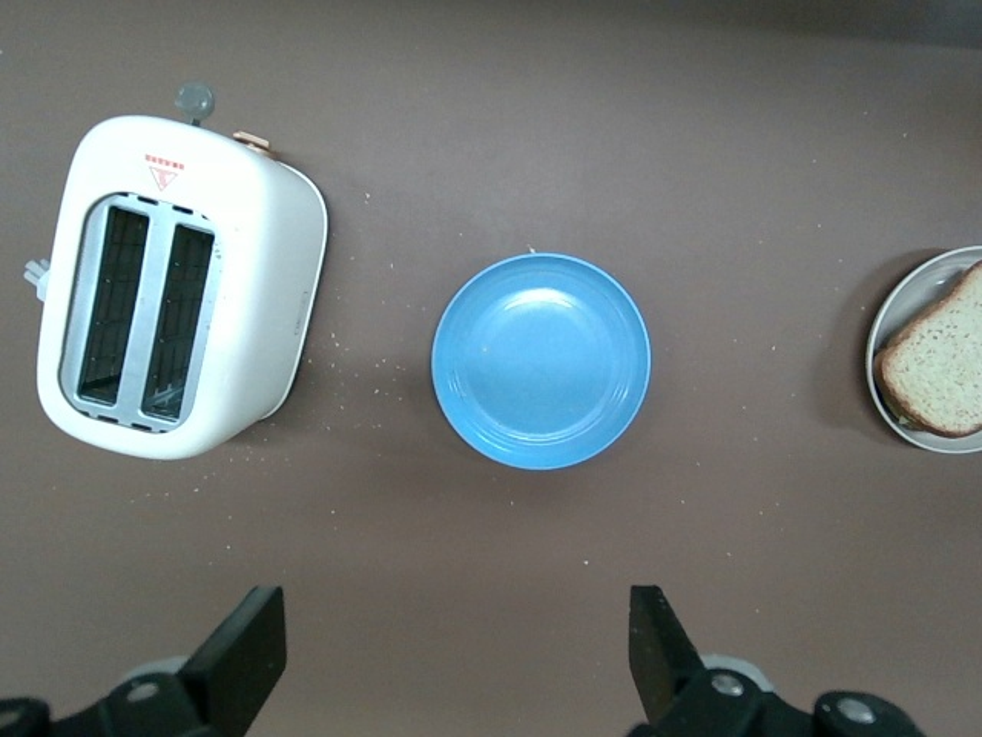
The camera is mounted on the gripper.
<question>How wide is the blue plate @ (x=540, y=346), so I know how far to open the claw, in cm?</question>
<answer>19.7 cm or so.</answer>
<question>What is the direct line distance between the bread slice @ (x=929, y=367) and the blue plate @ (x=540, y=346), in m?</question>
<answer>Somewhere around 0.363 m.</answer>
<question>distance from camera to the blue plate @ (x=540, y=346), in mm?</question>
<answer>Roughly 552 mm.</answer>
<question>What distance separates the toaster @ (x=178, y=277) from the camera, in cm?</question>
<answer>About 38.8 cm.</answer>
